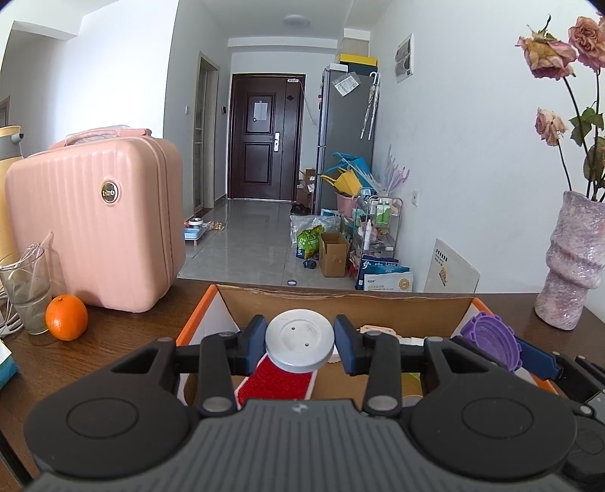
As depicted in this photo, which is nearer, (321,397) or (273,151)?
(321,397)

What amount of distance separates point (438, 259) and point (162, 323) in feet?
4.240

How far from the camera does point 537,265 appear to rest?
637 millimetres

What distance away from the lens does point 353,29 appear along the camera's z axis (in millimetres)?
2670

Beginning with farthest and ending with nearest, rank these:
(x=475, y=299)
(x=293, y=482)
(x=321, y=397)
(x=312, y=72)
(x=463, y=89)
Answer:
(x=312, y=72) → (x=463, y=89) → (x=475, y=299) → (x=321, y=397) → (x=293, y=482)

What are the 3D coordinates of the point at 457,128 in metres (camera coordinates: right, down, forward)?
(0.747, -0.593, 1.108)

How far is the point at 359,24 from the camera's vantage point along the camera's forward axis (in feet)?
8.189

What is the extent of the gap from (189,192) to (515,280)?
3.186 meters

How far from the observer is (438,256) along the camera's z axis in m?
1.288

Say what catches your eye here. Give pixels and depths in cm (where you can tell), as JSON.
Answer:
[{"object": "wooden table", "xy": [125, 333], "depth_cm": 30.5}, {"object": "pink suitcase", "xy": [95, 223], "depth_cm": 27.9}, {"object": "round white lid", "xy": [300, 339], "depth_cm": 13.2}, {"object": "orange", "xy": [66, 317], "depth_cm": 25.3}, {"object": "open cardboard box", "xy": [340, 303], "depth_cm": 31.6}, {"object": "glass", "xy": [27, 291]}]

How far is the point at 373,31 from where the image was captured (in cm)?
247.3

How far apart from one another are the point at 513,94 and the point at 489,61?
231 mm

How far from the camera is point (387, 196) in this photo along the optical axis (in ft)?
6.604

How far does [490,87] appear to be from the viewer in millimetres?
796

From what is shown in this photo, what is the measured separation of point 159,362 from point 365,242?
1.906 m

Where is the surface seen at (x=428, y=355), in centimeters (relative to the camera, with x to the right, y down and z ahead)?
(4.4, 3.5, 8.5)

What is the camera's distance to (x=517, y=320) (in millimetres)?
377

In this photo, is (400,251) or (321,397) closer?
(321,397)
